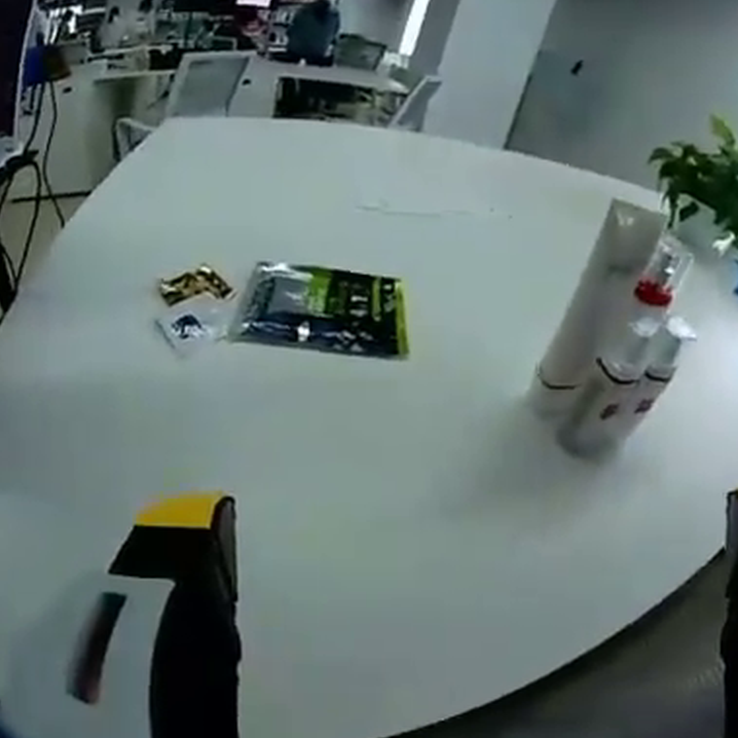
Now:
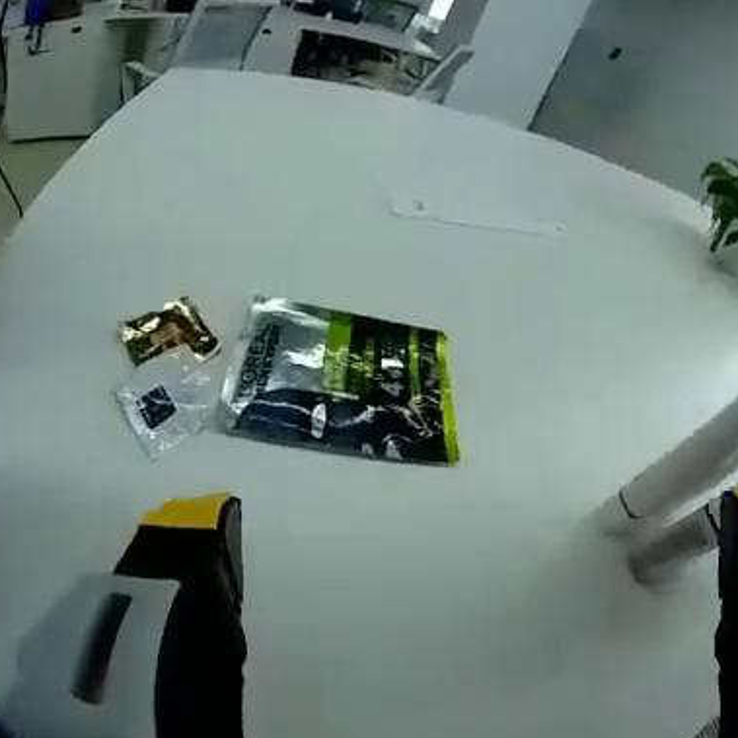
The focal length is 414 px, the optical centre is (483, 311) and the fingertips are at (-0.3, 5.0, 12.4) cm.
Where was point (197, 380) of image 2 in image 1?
[217, 312]
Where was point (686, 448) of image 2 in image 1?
[574, 312]
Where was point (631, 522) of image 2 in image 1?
[550, 393]
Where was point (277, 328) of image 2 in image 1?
[274, 281]
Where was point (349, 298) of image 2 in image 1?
[330, 262]
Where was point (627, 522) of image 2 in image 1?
[547, 393]
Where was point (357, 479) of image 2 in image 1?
[331, 366]
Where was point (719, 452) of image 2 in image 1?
[598, 308]
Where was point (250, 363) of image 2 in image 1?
[254, 300]
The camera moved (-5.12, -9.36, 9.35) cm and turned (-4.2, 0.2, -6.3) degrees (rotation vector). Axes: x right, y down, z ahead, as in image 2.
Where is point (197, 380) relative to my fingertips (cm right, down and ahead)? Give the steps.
In image 1: (217, 312)
Lens distortion: too large to triangulate
Depth ≈ 21.8 cm
Right of the camera ≈ -18.4 cm
Down from the camera ≈ 4.5 cm
Offset = (right, down, depth) − fingertips = (-18.4, 4.5, 21.8) − (-0.3, 5.0, 12.4) = (-18.1, -0.5, 9.4) cm
Would closing now pinch that exact spot? no
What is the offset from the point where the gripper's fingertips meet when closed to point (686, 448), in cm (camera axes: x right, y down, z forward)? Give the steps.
In image 1: (574, 312)
Lens distortion: too large to triangulate
Depth ≈ 20.5 cm
Right of the camera ≈ 11.5 cm
Down from the camera ≈ 7.8 cm
Offset = (right, down, depth) − fingertips = (11.5, 7.8, 20.5) − (-0.3, 5.0, 12.4) = (11.8, 2.8, 8.1) cm
Would closing now pinch that exact spot? no
